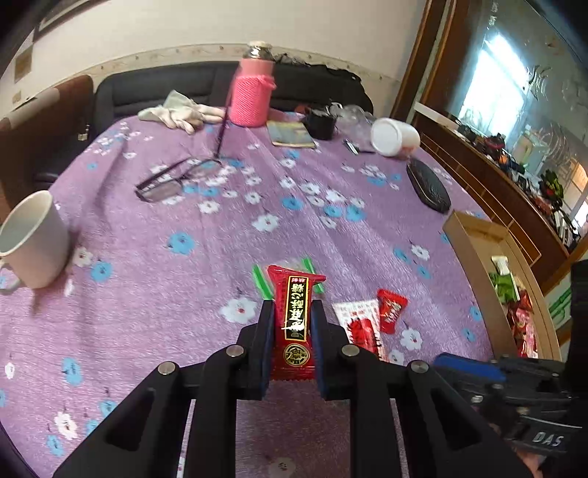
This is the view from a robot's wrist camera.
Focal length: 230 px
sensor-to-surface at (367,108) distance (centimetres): 128.5
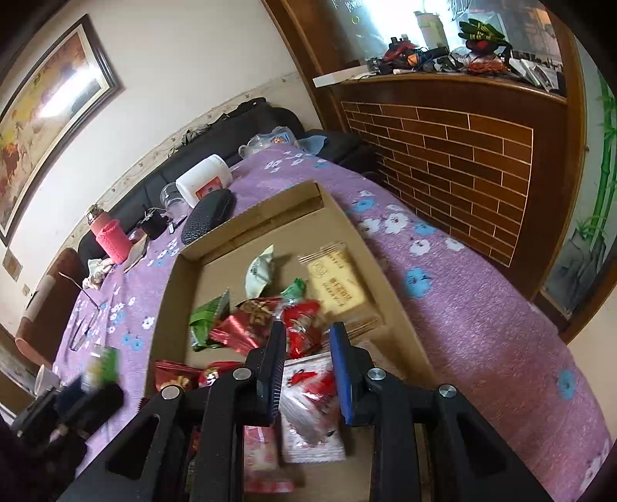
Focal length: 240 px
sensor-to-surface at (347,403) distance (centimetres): 6.9
